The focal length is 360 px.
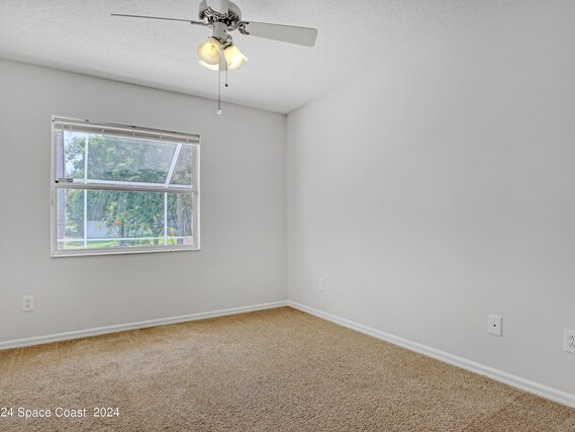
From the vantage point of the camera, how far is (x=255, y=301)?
4059mm

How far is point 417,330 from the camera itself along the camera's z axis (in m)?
2.69

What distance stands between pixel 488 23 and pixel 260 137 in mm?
2504

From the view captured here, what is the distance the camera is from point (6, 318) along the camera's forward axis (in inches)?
114

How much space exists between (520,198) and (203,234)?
111 inches

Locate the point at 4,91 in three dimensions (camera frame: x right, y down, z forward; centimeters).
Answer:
(-224, -99, 291)

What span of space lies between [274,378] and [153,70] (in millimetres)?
2647

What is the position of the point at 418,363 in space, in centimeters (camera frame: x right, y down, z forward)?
(91, 102, 245)

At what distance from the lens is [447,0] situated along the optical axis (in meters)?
2.10

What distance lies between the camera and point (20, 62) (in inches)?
117

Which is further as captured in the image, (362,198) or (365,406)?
(362,198)

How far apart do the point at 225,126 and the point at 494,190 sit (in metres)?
2.73

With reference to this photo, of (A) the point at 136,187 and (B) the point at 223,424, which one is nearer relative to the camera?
(B) the point at 223,424

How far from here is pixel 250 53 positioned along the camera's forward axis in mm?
2782

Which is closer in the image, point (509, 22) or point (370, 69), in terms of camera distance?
point (509, 22)

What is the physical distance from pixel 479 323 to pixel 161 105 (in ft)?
10.8

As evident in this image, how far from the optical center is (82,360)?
2.61 meters

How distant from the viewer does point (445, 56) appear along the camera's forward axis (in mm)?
2504

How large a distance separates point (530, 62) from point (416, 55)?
0.86 m

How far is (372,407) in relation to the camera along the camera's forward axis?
1.88 meters

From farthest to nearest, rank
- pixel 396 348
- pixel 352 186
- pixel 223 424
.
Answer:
pixel 352 186 → pixel 396 348 → pixel 223 424

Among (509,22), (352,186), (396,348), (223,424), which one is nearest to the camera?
(223,424)

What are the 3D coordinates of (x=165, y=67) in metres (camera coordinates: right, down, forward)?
(-1.02, -1.25, 3.03)
